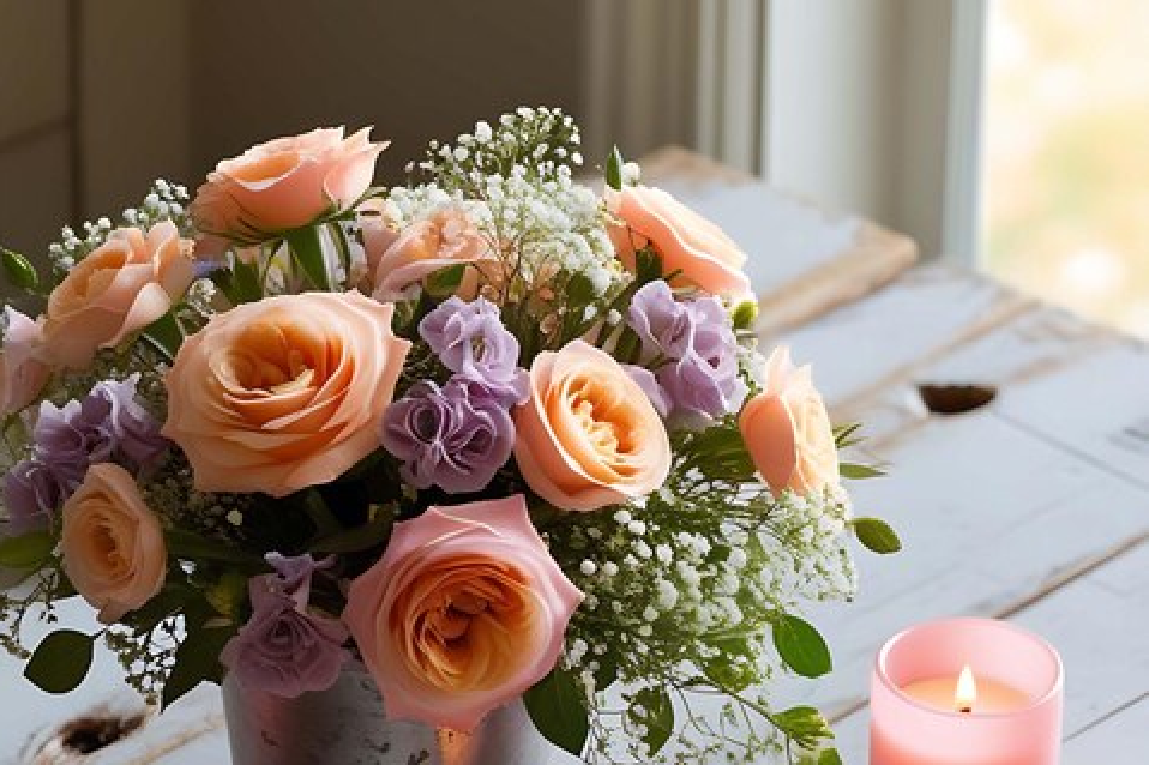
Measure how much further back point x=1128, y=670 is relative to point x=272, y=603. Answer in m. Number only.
0.34

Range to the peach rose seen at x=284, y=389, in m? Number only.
1.50

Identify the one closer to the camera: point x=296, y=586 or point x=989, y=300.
point x=296, y=586

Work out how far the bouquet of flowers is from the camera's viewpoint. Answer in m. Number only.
1.51

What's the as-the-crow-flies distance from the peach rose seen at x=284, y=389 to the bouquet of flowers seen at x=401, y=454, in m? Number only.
0.05

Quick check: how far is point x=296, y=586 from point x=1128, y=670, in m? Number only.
0.48

